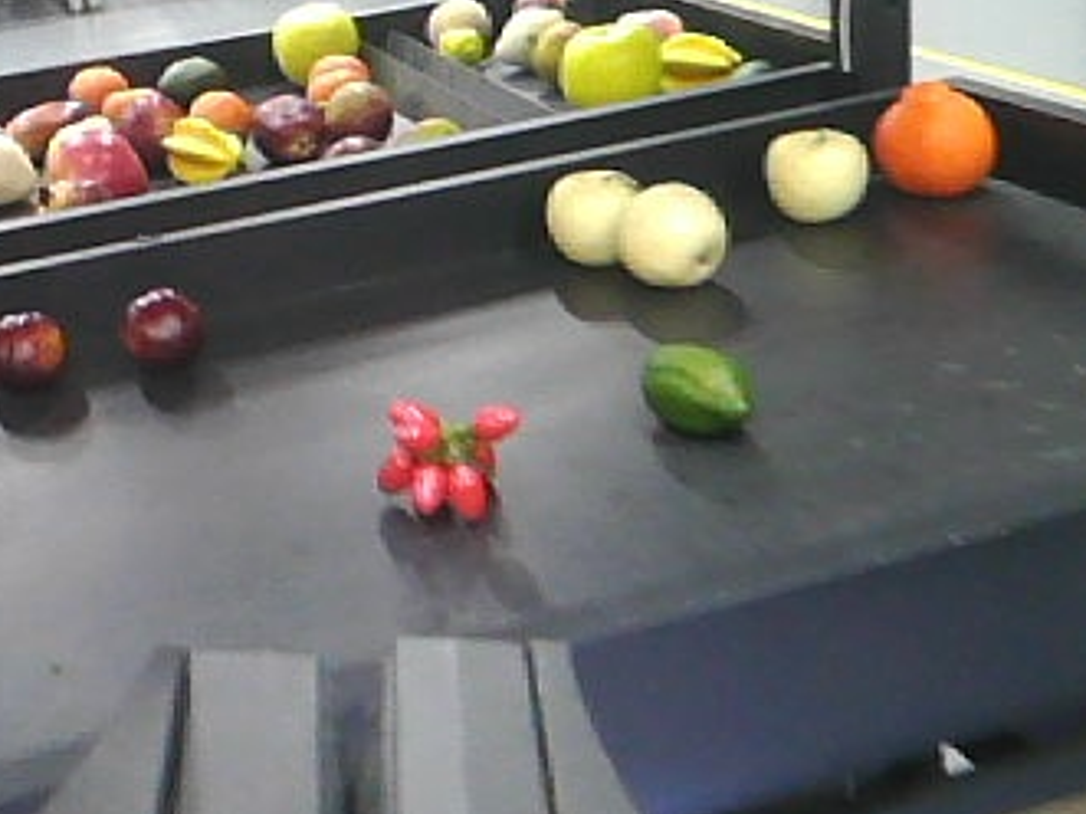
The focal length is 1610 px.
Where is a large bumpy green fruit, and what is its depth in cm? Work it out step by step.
Pixel: (313, 31)
Edges: (277, 57), (349, 17)
Apparent size = √((349 - 277)² + (57 - 17)²) = 82 px
Real size ≈ 10.2 cm
Distance from the camera = focal length · real size / apparent size = 1610 · 10.2 / 82 = 200.3 cm
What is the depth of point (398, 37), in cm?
204.8
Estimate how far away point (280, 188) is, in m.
1.426
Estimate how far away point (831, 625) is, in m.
0.706
